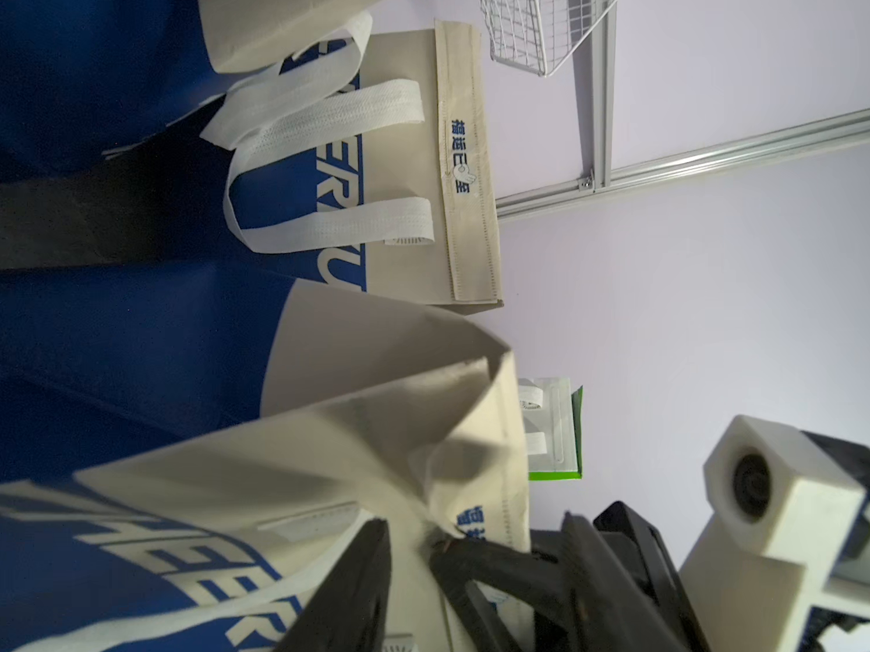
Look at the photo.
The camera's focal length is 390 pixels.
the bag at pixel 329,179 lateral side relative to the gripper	Left.
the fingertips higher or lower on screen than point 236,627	Higher.
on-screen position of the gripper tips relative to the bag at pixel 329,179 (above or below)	Below.
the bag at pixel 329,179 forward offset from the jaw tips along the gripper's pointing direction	21 cm.
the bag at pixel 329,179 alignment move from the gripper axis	Left by 9 cm, then up by 5 cm.
